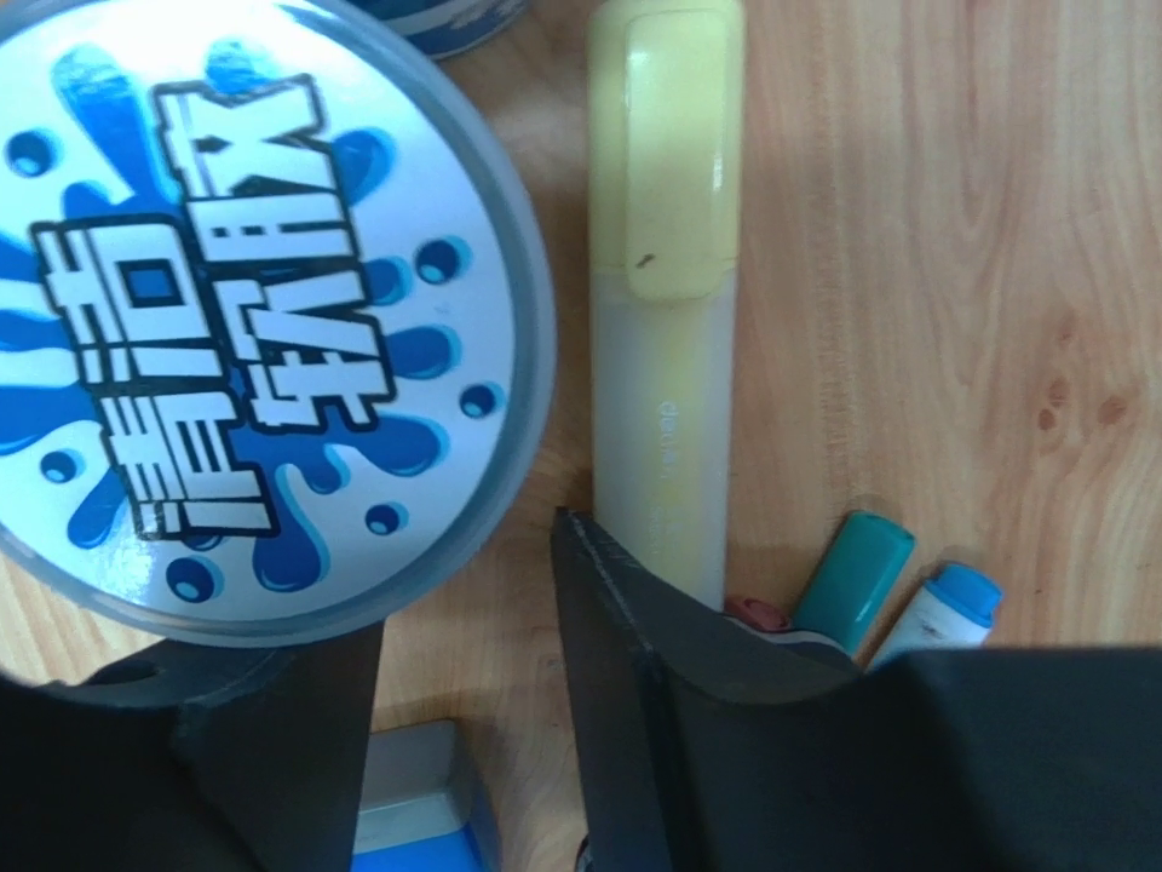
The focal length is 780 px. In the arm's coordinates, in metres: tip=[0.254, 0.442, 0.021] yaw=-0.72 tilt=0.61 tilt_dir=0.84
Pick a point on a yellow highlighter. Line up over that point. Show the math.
Yellow highlighter: at (666, 44)
Spot straight below the gripper: (473, 517)
Offset right in the image ~ 0.029 m
Offset up in the image ~ 0.080 m
Image right, in the arm's axes = (cos(yaw), sin(yaw)) = (cos(-0.72), sin(-0.72)) = (0.752, -0.659)
Image up, in the arm's axes = (-sin(yaw), cos(yaw)) = (0.659, 0.752)
Move = offset right * image right + offset up * image up = 0.029 * (0.752, -0.659) + 0.080 * (0.659, 0.752) = (0.075, 0.041) m
Goal = tip + move = (0.254, 0.442) + (0.075, 0.041) = (0.329, 0.483) m
Length of the move = sqrt(0.075**2 + 0.041**2) = 0.085 m
Lined up before moving (within 0.02 m)? 0.085 >= 0.02, so no
